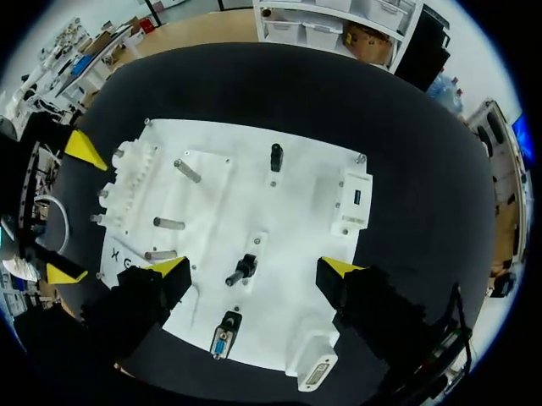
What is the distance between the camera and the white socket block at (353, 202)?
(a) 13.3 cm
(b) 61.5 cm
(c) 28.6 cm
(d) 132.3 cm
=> a
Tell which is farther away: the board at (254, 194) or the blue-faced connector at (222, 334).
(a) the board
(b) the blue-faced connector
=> a
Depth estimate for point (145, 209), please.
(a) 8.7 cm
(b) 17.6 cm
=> b
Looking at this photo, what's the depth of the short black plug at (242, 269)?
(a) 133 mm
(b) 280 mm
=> a
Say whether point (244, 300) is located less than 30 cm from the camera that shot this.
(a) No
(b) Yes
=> b
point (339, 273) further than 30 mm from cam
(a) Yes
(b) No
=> a
